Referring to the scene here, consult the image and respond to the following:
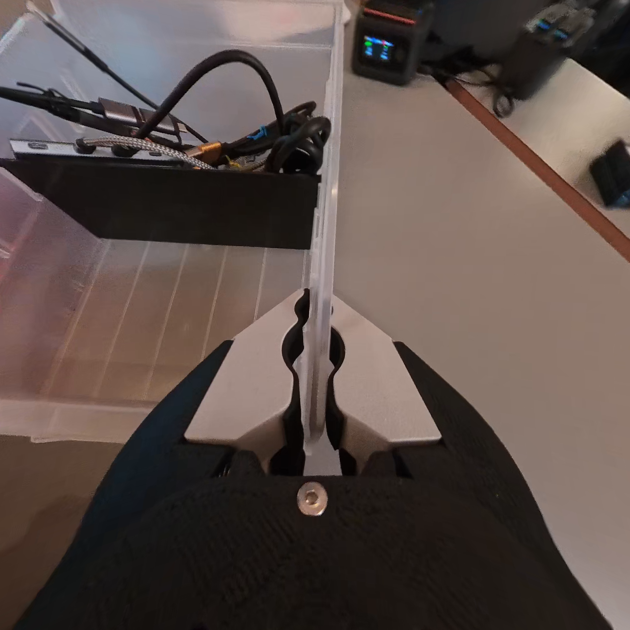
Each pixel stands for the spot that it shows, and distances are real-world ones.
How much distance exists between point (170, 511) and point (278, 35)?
312mm

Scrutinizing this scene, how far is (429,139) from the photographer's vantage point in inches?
11.07

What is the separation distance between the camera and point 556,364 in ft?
0.642

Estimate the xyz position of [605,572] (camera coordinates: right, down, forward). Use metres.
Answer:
(0.167, 0.148, 0.152)

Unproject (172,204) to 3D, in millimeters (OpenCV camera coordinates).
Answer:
(-97, -75, 180)

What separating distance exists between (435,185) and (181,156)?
224 mm

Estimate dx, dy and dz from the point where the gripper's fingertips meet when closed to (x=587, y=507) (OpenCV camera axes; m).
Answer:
(0.169, 0.133, 0.010)

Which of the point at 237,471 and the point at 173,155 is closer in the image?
the point at 237,471

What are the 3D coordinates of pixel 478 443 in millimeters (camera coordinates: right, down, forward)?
(39, 31, 64)

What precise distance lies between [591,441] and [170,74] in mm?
443

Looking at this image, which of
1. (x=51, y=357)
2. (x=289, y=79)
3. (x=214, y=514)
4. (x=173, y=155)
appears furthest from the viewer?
(x=289, y=79)

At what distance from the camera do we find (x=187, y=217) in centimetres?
19.2

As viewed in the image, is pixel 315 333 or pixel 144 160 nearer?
pixel 315 333

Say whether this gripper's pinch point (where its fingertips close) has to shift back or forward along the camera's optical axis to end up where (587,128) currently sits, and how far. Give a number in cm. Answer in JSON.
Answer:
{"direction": "forward", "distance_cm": 13.3}

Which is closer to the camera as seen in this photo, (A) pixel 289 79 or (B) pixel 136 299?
(B) pixel 136 299

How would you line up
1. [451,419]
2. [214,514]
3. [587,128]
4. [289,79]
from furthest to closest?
1. [587,128]
2. [289,79]
3. [451,419]
4. [214,514]

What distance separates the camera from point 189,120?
0.263 metres

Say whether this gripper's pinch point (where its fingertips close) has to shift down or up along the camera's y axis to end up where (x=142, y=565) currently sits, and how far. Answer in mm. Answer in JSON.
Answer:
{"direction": "down", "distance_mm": 54}

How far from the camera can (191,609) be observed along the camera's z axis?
0.038 m

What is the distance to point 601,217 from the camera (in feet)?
0.801

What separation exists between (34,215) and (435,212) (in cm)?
31.4

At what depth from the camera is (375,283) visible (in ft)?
0.724

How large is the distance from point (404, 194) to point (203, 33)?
21.3 cm

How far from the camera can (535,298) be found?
21.5cm

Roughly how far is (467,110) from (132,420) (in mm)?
425

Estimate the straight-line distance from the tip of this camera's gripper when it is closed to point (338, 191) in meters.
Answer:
0.150

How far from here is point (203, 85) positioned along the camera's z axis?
25.7 cm
